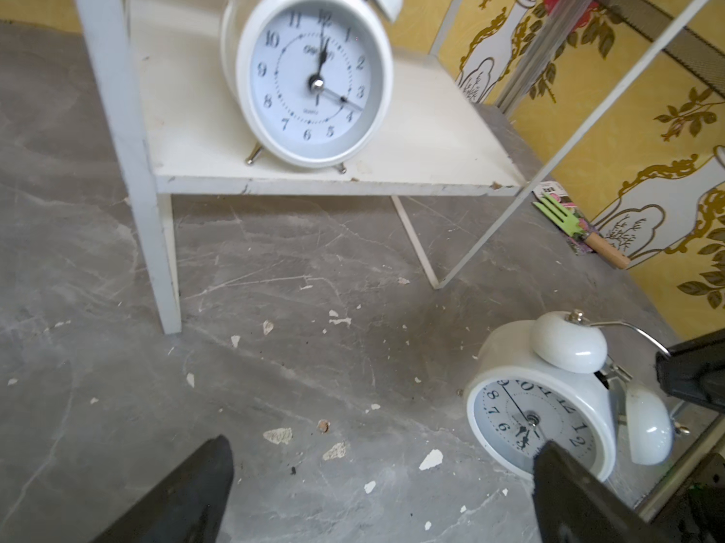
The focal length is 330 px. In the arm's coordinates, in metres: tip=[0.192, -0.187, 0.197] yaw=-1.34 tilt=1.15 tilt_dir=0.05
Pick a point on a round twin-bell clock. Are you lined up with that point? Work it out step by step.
Round twin-bell clock: at (536, 397)
Spot straight below the gripper: (277, 505)
Error right in the picture ≈ 0.113 m
Error up in the picture ≈ 0.041 m
Picture right, in the arm's axes = (cos(yaw), sin(yaw)) = (cos(-1.34), sin(-1.34)) = (0.229, -0.973)
Picture up, in the arm's axes = (-sin(yaw), cos(yaw)) = (0.973, 0.229)
Move = error right × picture right + error up × picture up = 0.113 × (0.229, -0.973) + 0.041 × (0.973, 0.229) = (0.066, -0.101) m
Target = tip + move = (0.192, -0.187) + (0.066, -0.101) = (0.258, -0.288) m
Distance to move = √(0.066² + (-0.101)²) = 0.121 m
Lined up (within 0.02 m)? 0.121 ≥ 0.02, so no
